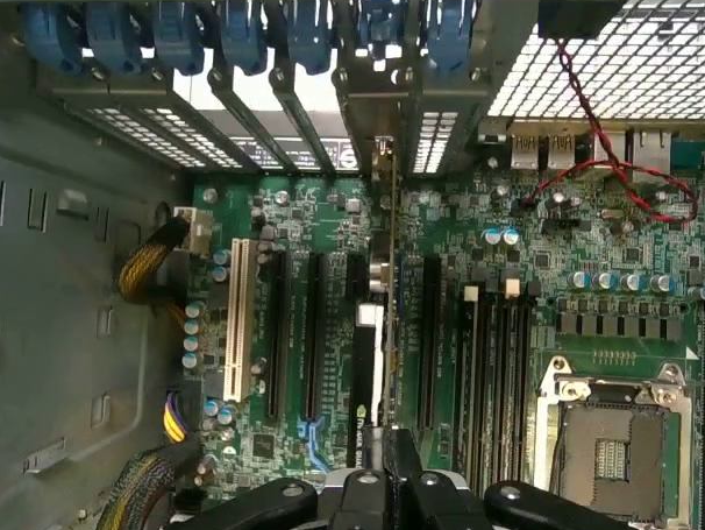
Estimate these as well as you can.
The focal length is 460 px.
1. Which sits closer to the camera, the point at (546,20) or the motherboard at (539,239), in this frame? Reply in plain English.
Comparing how far the point at (546,20) and the motherboard at (539,239) are from the camera, the nearer is the point at (546,20).
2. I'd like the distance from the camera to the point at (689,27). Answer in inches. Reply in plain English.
The point at (689,27) sits 5.3 in from the camera.
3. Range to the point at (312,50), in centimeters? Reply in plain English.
Seen from the camera, the point at (312,50) lies at a depth of 13.5 cm.
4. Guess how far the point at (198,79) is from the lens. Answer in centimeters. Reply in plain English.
From the lens, the point at (198,79) is about 15.1 cm away.
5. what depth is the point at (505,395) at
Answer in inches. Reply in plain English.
The camera sees the point at (505,395) at a depth of 9.4 in.
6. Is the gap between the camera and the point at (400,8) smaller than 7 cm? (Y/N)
N
